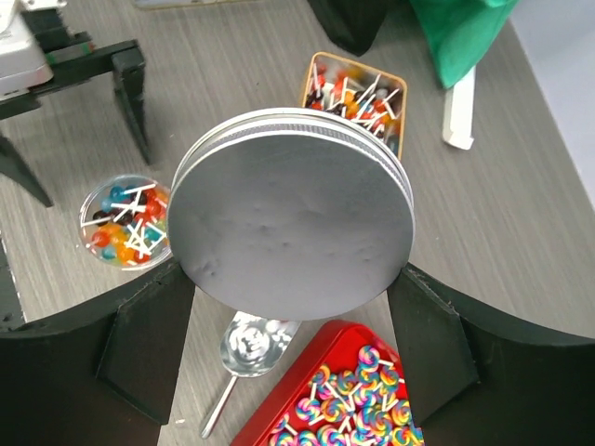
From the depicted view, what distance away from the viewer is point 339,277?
0.408 feet

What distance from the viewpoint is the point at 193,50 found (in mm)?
410

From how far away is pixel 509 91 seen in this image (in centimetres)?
52.0

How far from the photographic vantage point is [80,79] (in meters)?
0.27

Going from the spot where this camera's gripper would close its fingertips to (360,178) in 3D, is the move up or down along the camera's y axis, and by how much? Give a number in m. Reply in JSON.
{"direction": "up", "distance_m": 0.030}

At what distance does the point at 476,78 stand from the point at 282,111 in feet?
1.68

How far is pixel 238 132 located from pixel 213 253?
4.2 cm

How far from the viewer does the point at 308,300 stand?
0.13 meters

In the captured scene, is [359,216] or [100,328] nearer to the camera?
[100,328]

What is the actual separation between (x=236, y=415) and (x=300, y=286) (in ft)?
0.94

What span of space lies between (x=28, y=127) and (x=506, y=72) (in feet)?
1.99

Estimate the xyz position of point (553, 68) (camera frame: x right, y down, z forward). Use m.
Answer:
(0.363, -0.220, 0.514)

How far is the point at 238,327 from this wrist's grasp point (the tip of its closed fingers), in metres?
0.22

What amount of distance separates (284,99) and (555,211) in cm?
40.1

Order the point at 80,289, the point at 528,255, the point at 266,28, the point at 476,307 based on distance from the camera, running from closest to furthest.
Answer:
the point at 476,307
the point at 80,289
the point at 266,28
the point at 528,255

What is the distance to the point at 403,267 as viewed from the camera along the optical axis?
0.397 feet

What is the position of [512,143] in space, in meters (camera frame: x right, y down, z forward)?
(0.298, -0.110, 0.504)

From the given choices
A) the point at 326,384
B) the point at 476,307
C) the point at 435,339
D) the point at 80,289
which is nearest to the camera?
the point at 435,339

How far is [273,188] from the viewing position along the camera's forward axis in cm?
10.3

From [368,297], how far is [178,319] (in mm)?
61

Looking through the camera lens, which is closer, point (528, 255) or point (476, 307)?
point (476, 307)

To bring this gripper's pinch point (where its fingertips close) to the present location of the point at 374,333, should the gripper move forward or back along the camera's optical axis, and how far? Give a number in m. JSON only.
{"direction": "back", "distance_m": 0.040}

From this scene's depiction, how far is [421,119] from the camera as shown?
1.546 ft

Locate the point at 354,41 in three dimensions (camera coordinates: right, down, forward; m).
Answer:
(0.068, -0.220, 0.439)

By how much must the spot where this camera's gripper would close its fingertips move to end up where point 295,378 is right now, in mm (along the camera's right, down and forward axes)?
(-1, 129, 193)

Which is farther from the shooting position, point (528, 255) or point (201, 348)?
point (528, 255)

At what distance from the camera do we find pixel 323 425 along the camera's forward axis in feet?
1.19
